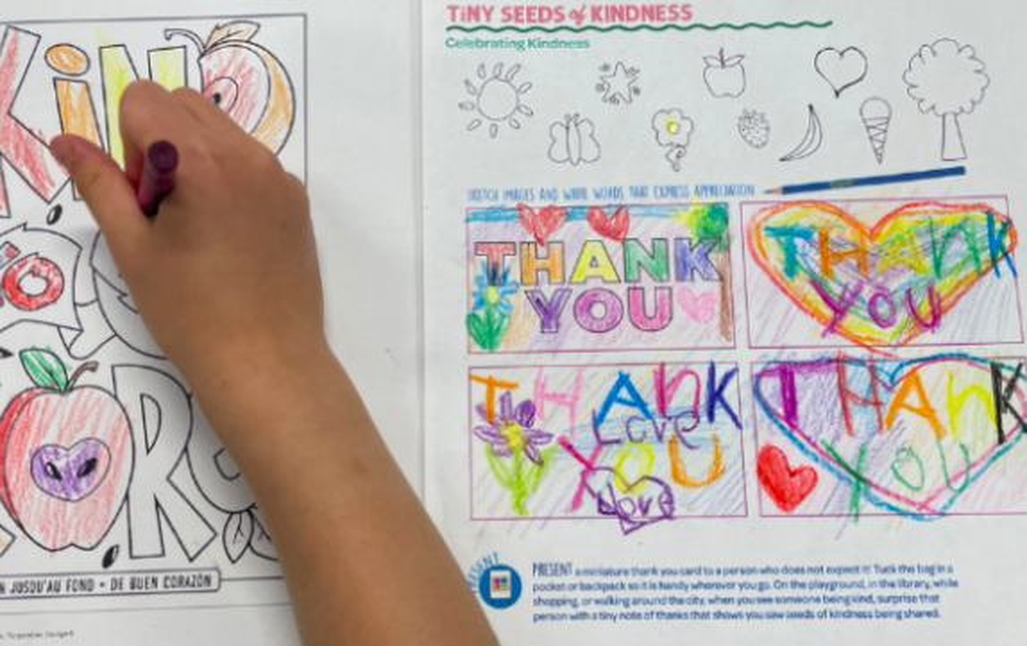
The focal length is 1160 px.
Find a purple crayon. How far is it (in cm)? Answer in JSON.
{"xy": [158, 176], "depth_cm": 35.9}
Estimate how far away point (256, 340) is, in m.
0.377
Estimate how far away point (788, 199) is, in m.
0.434
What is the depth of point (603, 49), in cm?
44.5
